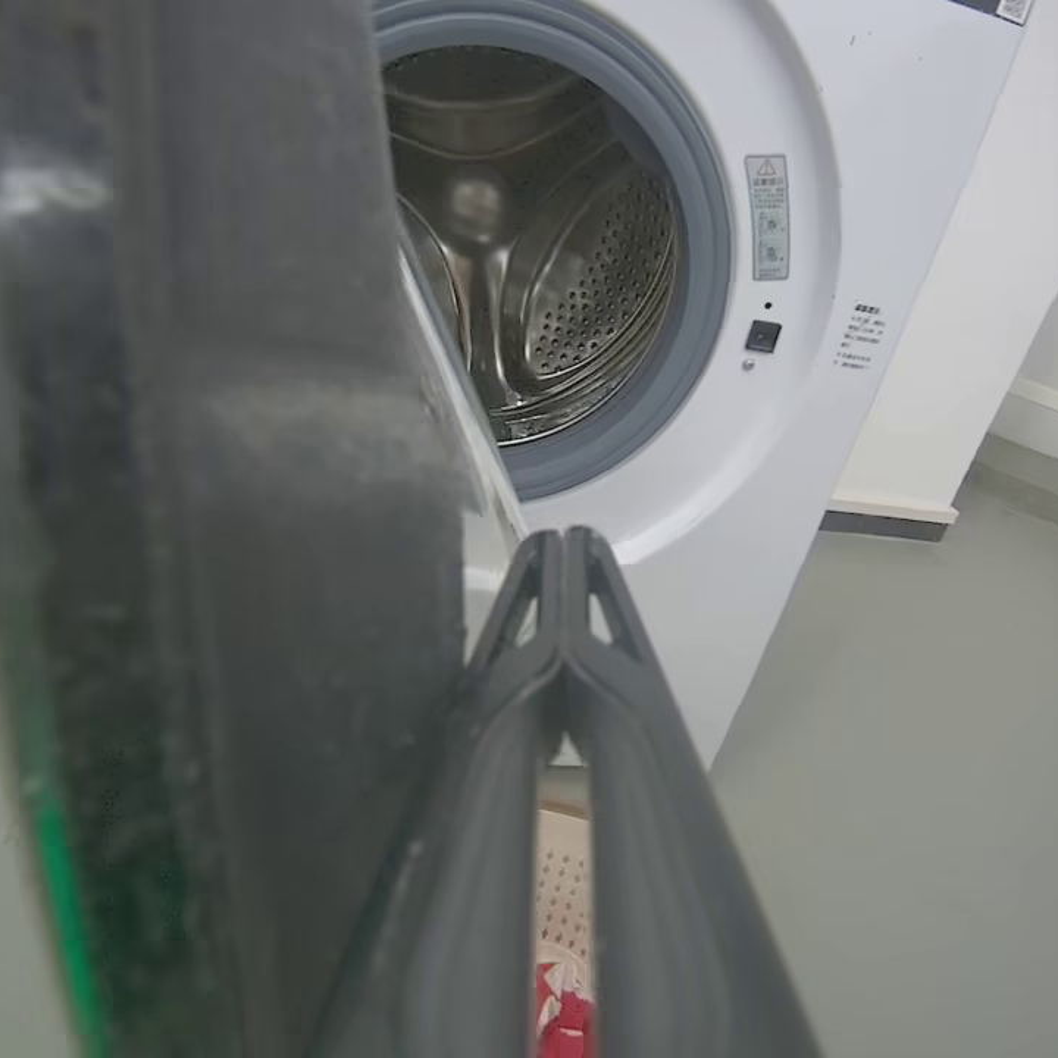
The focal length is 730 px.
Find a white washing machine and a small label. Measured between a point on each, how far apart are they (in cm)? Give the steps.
White washing machine: pixel (684, 163), depth ≈ 46.1 cm
Small label: pixel (763, 163), depth ≈ 46.9 cm
Gap in the image plane ≈ 5.3 cm
Depth gap = 46.9 − 46.1 = 0.8 cm
Total distance = √(gap in the image plane² + depth gap²) = √(5.3² + 0.8²) = 5.4 cm
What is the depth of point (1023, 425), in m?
1.849
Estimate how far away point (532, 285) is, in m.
0.868
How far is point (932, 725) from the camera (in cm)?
94.0
